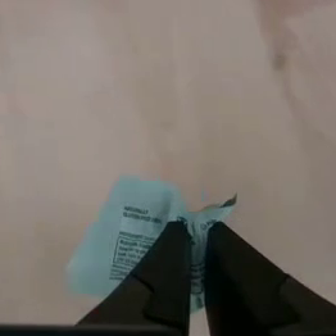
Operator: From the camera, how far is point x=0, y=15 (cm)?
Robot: 14.8 centimeters
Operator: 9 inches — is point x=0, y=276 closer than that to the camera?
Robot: Yes
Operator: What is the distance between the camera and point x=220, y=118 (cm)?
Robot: 14.6 centimeters
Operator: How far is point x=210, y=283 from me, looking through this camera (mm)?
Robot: 86 millimeters
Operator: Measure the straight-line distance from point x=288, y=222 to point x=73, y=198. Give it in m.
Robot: 0.075 meters
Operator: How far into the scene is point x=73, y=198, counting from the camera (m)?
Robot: 0.147 meters
